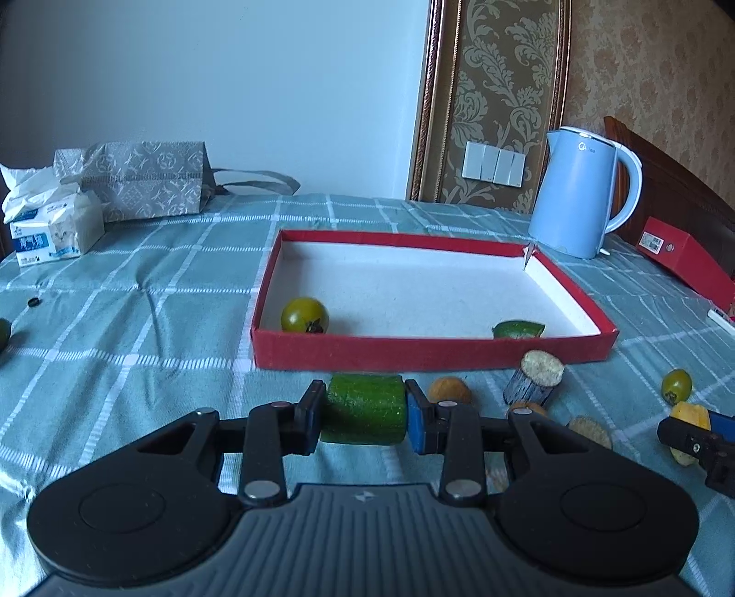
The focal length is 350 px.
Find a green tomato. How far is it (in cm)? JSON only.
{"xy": [304, 315], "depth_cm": 23.4}
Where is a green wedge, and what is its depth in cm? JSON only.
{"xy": [518, 329], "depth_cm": 25.3}
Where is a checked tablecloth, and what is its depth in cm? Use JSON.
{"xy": [138, 322], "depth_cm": 24.8}
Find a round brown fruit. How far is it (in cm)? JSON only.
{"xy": [449, 391], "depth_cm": 20.0}
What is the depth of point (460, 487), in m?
0.061
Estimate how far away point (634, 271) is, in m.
0.535
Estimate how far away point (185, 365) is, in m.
0.219
